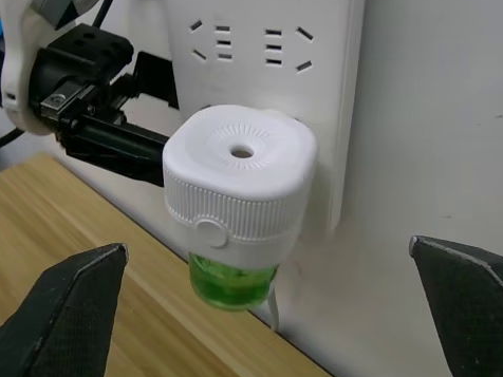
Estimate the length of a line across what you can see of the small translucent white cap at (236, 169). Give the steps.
Physical size ~ 6.7 cm
Edges: (218, 261), (249, 109)
Size in the image = sqrt((249 - 218)**2 + (261 - 109)**2) = 155 px
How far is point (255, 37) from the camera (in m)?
0.17
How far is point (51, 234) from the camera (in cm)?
53.2
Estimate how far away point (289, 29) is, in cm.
16.1
